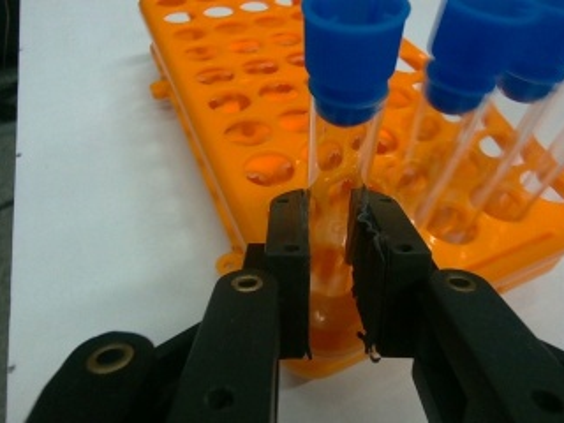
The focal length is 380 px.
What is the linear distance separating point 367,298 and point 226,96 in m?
0.12

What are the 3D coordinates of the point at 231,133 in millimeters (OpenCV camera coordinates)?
(-20, -31, 154)

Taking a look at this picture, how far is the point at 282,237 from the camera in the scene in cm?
8.3

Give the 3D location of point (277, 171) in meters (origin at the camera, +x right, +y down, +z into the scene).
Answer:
(-0.002, -0.014, 0.140)

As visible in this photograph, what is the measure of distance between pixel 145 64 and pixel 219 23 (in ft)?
0.29

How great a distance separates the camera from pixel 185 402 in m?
0.05

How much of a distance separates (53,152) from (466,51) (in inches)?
8.63

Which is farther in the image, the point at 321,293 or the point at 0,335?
the point at 0,335

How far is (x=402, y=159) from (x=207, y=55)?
0.12 m

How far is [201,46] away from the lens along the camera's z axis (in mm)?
197

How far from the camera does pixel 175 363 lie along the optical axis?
2.62 inches

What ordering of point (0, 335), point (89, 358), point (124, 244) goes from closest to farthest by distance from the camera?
point (89, 358)
point (124, 244)
point (0, 335)

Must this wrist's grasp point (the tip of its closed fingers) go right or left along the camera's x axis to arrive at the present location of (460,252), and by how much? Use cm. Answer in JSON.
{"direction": "right", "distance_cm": 4.2}

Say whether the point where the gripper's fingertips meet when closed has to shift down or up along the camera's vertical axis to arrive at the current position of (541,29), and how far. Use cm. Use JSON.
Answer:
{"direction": "up", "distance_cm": 4.2}

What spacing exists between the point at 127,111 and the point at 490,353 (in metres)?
0.24

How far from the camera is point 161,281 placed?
164mm

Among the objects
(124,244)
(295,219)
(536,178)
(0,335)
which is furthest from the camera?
(0,335)

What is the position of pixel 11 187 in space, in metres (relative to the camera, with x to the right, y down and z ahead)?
(-0.730, -0.064, 1.051)

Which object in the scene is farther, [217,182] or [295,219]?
[217,182]

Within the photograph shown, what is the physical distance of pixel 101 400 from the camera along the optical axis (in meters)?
0.05

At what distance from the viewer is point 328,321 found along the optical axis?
0.10 metres

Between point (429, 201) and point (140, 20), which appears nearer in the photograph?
point (429, 201)

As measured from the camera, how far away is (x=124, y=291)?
161mm

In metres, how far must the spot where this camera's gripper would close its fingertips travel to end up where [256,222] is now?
0.02

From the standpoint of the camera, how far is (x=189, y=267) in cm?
16.9

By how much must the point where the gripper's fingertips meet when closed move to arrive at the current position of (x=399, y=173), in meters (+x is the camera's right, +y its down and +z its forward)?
(0.026, -0.020, 0.014)

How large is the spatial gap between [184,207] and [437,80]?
0.14 m
